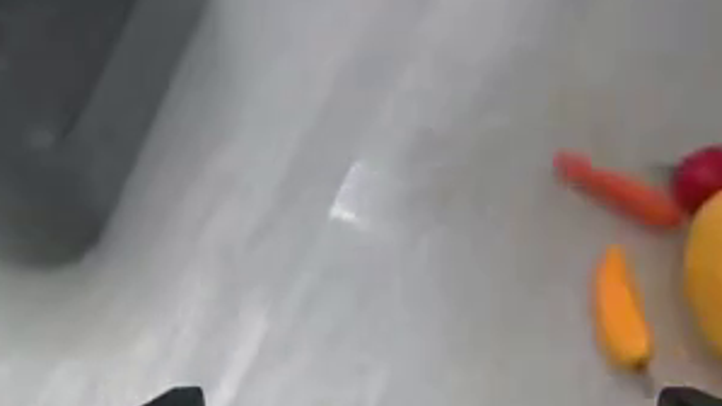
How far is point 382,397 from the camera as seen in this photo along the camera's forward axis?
28.2 centimetres

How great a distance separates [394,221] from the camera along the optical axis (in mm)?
321

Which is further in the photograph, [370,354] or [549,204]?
[549,204]

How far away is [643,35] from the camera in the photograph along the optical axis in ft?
1.294

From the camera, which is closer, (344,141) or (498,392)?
(498,392)

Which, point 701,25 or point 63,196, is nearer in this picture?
point 63,196

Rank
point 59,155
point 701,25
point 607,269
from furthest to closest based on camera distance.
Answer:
point 701,25, point 607,269, point 59,155

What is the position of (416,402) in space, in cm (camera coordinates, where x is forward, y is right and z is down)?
(28.2, 2.0, 7.3)

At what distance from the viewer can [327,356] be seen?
28.8cm

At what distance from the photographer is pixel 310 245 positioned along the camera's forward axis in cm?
31.1

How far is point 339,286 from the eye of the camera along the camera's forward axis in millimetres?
303

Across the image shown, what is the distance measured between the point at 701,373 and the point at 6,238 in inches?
10.45

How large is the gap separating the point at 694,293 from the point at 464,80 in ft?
0.450

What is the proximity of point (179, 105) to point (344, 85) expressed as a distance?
72mm

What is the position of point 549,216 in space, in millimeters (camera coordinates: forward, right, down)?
(333, 79, 6)

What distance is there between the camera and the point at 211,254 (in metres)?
0.303

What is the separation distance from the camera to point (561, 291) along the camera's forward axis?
315 millimetres

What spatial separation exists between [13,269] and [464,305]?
17.2cm

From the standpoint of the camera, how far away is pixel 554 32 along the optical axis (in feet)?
1.268

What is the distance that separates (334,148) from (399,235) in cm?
4.8

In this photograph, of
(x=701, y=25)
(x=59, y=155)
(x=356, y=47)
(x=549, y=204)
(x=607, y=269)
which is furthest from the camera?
(x=701, y=25)

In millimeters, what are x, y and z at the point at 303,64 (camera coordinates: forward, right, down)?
(357, -26, -61)
